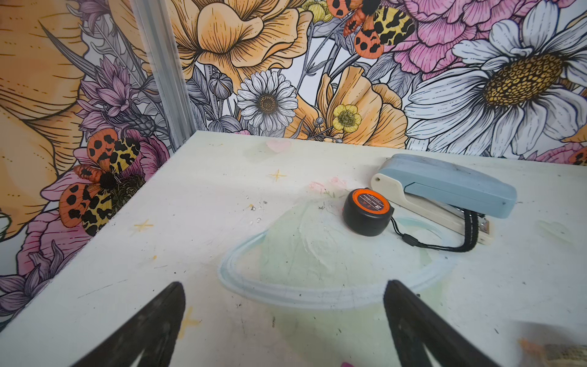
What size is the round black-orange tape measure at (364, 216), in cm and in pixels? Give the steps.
Real size: about 5.6 cm
Endpoints: (358, 233), (375, 191)
Size in the image = sqrt((375 - 358)^2 + (233 - 191)^2) = 45 px
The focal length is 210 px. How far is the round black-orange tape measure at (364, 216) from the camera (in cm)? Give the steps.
Depth = focal length * real size / size in the image = 210 * 5.6 / 45 = 26.1 cm
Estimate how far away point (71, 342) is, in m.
0.17
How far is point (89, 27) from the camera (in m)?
0.27
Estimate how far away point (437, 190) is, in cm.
26.1
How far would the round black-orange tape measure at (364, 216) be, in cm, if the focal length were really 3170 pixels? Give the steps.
Depth = focal length * real size / size in the image = 3170 * 5.6 / 45 = 394.5 cm
